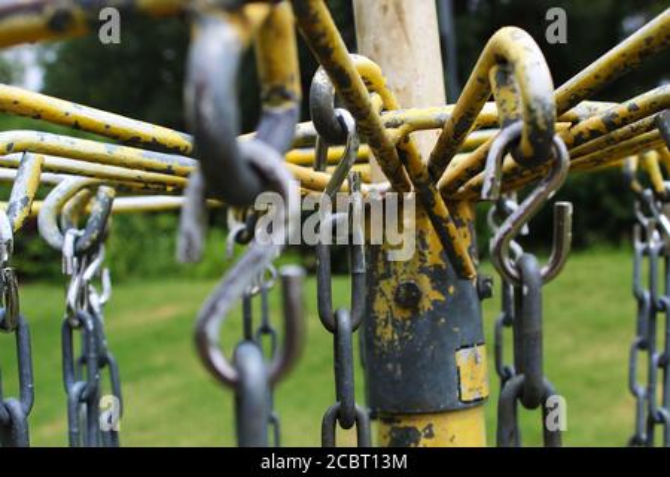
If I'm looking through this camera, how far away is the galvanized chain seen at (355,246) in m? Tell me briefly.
Looks like 0.69 metres.
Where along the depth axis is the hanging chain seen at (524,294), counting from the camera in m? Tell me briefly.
0.60 metres or so.
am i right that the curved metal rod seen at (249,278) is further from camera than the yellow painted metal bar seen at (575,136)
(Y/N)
N
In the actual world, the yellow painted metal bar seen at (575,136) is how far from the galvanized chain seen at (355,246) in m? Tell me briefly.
Best guess: 0.13 metres.
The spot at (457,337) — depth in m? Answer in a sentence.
It's about 0.84 metres away.
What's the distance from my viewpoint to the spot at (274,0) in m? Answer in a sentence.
It's about 0.47 metres away.
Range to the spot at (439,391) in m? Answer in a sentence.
It's 0.83 metres away.
